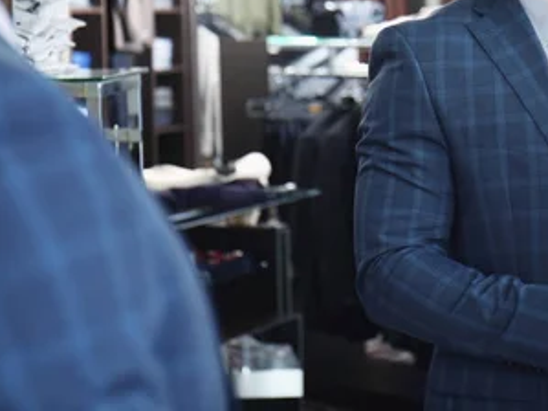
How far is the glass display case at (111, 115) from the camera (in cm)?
336.5
